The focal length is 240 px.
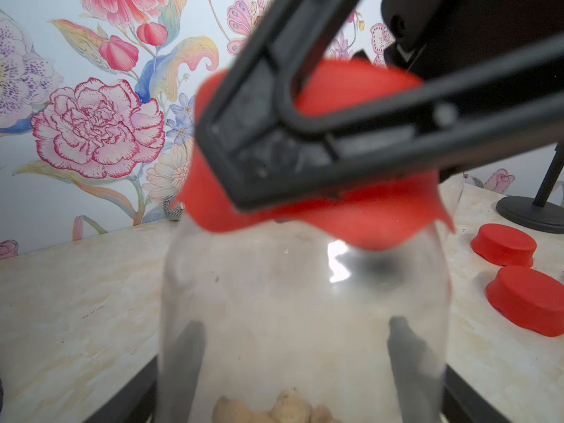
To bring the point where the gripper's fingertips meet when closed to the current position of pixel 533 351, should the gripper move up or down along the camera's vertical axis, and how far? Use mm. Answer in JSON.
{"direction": "down", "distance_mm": 78}

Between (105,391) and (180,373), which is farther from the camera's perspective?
(105,391)

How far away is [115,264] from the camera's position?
34.1 centimetres

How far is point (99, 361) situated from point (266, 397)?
0.746ft

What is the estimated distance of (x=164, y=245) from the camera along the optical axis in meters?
0.38

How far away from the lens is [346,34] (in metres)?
0.50

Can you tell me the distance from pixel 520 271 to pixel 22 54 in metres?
0.64

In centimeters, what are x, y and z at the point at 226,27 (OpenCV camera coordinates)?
(-9.0, -28.4, 39.0)

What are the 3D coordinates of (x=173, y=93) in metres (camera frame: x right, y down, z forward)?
(-0.173, -0.177, 0.388)

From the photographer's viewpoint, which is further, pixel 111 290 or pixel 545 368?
pixel 111 290

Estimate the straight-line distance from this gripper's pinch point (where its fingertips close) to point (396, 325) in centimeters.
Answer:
4.6

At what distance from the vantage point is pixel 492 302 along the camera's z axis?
259 mm

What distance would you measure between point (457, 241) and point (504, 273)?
0.11 m

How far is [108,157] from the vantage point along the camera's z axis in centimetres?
37.8

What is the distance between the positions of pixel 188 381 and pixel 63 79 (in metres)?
0.41

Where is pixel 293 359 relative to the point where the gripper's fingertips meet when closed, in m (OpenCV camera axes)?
(-0.002, 0.006, -0.002)

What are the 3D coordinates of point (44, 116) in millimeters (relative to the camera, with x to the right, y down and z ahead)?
(-310, -116, 328)

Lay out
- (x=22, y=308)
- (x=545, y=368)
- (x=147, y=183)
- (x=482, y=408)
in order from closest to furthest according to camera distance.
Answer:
(x=482, y=408), (x=545, y=368), (x=22, y=308), (x=147, y=183)

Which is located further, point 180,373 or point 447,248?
point 447,248

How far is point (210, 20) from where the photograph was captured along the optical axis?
1.234 ft

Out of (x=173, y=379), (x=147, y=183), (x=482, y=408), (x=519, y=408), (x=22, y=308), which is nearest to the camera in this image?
(x=482, y=408)

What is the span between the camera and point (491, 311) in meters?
0.25

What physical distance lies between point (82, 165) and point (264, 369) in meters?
0.41

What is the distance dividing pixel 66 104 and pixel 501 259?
626 mm

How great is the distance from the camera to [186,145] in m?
0.42

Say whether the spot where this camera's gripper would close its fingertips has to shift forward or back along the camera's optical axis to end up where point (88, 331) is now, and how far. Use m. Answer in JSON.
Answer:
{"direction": "forward", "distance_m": 0.159}

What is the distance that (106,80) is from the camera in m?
0.34
